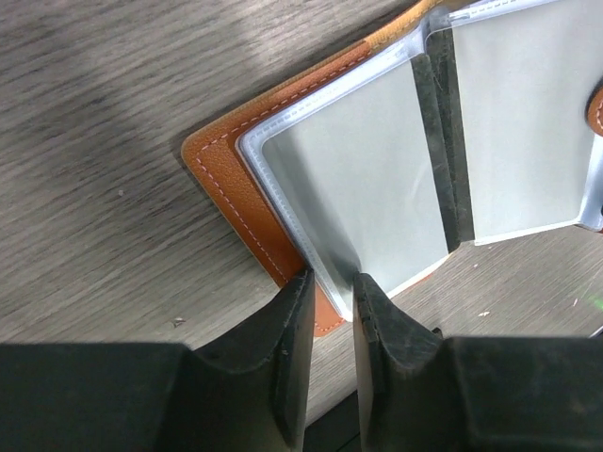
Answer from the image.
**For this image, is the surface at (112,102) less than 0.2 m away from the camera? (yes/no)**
yes

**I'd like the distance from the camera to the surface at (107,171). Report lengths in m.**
0.105 m

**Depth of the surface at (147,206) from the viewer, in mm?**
114 mm

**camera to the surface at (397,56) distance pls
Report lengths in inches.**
4.5 in

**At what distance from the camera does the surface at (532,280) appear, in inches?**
9.7 in

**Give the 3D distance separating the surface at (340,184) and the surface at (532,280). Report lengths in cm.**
18.7 cm

